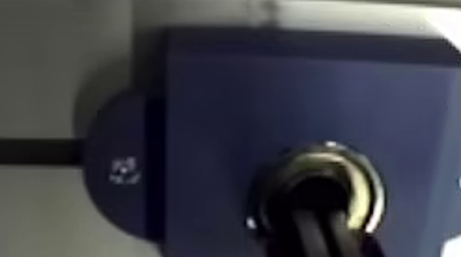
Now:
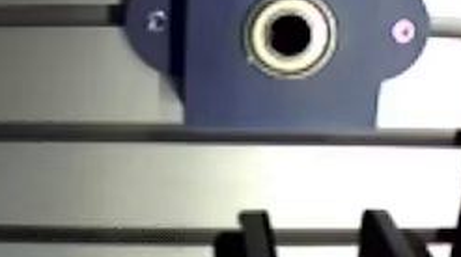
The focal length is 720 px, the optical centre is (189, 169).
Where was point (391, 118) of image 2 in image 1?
out of view
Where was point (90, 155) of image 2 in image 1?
out of view
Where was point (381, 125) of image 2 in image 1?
out of view
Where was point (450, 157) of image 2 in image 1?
out of view
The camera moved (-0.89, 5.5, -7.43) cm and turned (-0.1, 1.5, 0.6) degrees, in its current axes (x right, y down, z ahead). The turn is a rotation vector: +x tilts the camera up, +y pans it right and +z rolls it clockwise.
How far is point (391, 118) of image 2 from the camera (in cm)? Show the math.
Match in image 1: out of view, so can't triangulate
Depth by eye ≈ 29.4 cm
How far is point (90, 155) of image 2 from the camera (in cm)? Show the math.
Match in image 1: out of view, so can't triangulate
Depth by eye ≈ 30.0 cm
